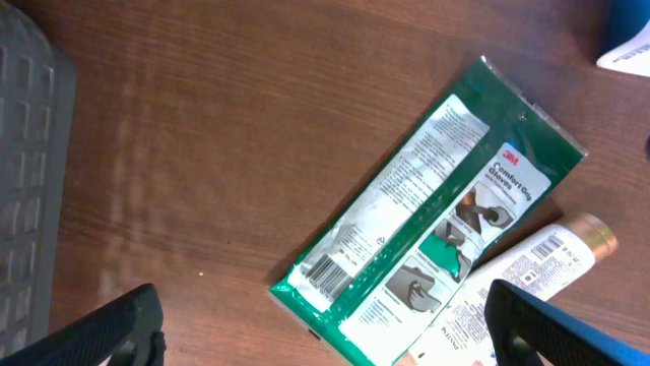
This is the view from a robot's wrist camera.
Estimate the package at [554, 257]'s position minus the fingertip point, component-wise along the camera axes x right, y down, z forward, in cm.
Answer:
(21.1, 3.5, 20.7)
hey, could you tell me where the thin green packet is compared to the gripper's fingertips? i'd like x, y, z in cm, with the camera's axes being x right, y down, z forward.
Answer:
(15.6, -6.0, 22.4)
